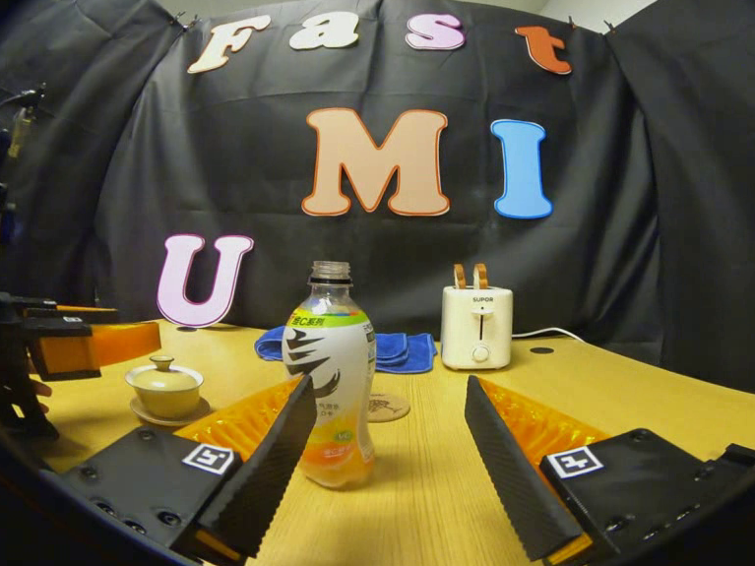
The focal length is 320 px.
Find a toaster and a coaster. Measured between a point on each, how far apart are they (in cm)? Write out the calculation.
Toaster: pixel (476, 326), depth ≈ 51.6 cm
Coaster: pixel (388, 406), depth ≈ 36.3 cm
Difference in the image plane ≈ 16.7 cm
Depth difference = 51.6 − 36.3 = 15.3 cm
Total distance = √(difference in the image plane² + depth difference²) = √(16.7² + 15.3²) = 22.6 cm
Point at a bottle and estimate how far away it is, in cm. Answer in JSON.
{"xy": [333, 375], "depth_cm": 16.9}
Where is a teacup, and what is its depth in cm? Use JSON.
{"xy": [164, 385], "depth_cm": 19.5}
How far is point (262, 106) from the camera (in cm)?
80.6
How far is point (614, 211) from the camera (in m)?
0.723
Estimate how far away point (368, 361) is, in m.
0.186
